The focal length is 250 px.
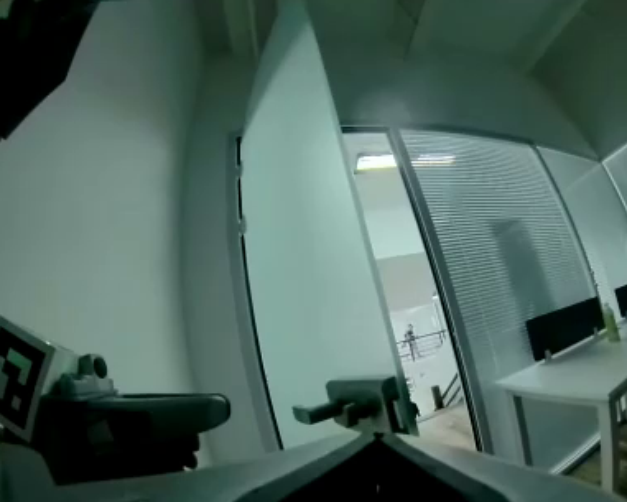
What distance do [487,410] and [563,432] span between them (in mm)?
613

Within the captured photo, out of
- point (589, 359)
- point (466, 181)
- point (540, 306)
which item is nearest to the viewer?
point (589, 359)

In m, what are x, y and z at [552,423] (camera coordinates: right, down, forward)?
(1.227, 0.874, 0.701)

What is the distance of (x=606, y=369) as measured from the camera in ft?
1.399

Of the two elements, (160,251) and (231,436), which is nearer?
(231,436)

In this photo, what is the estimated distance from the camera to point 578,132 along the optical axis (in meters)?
1.635

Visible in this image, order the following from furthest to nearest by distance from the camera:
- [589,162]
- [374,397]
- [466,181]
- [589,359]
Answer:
[589,162] > [466,181] > [589,359] > [374,397]

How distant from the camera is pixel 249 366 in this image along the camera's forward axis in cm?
92.7

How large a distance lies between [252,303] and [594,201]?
268.8 cm

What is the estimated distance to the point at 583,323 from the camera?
0.882 meters

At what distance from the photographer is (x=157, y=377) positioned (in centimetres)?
71.7

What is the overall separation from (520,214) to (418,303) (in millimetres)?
1522

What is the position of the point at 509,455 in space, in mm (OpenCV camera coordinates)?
(909, 970, 685)

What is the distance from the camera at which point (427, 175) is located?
1.316 meters

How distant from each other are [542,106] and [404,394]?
3039 mm

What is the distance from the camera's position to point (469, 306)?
1012 mm

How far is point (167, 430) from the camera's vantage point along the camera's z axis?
0.130 m

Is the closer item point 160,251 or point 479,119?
point 160,251

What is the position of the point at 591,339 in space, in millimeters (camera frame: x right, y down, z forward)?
(1614, 443, 815)

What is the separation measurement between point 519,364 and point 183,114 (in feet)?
7.353

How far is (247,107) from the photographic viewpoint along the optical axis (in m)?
1.480

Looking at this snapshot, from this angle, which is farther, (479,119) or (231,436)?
(479,119)

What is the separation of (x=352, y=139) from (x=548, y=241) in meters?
1.399
